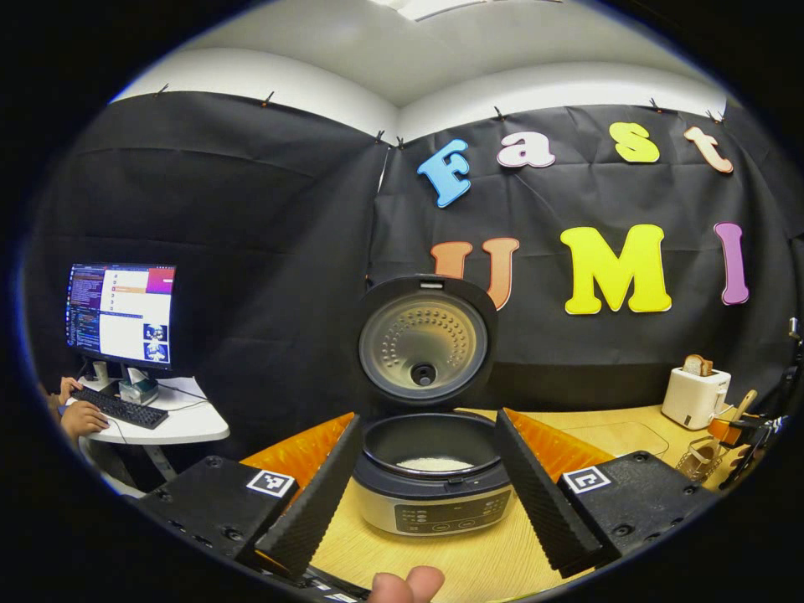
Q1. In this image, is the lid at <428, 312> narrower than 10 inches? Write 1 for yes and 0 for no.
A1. 1

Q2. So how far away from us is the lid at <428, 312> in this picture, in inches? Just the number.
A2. 14.1

